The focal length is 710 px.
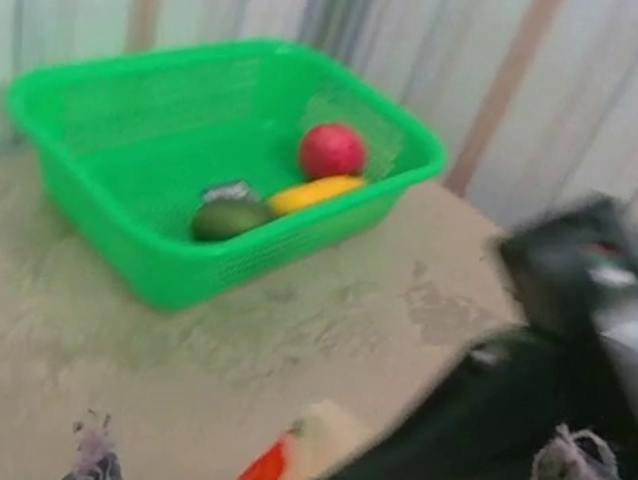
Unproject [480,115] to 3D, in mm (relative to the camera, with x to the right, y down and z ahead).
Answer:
(197, -152, 868)

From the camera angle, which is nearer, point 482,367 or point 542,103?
point 482,367

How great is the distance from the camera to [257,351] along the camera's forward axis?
569 millimetres

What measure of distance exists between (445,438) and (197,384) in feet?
1.24

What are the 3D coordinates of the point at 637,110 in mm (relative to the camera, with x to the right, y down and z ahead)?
(337, -137, 748)

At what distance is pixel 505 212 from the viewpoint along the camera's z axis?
2.901ft

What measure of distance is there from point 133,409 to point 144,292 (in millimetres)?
100

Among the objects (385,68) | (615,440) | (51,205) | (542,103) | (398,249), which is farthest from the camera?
(385,68)

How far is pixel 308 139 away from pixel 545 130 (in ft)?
0.93

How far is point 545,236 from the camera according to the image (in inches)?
7.01

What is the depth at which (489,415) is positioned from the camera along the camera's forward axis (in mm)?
172

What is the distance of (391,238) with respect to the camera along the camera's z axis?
0.74m

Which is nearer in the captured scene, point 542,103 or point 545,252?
point 545,252

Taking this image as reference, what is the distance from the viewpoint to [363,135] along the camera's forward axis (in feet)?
2.55

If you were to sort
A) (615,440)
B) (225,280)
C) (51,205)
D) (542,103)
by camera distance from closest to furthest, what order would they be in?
(615,440) < (225,280) < (51,205) < (542,103)

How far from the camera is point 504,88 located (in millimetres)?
837

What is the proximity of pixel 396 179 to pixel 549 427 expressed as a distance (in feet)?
1.62

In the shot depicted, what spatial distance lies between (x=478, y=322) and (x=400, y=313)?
8.1cm

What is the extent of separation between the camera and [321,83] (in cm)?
80.1

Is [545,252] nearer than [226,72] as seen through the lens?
Yes

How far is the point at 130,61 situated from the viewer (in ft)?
2.21

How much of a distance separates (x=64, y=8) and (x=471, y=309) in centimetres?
48.3

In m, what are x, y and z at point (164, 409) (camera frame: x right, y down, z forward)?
(-0.108, 0.119, 0.501)
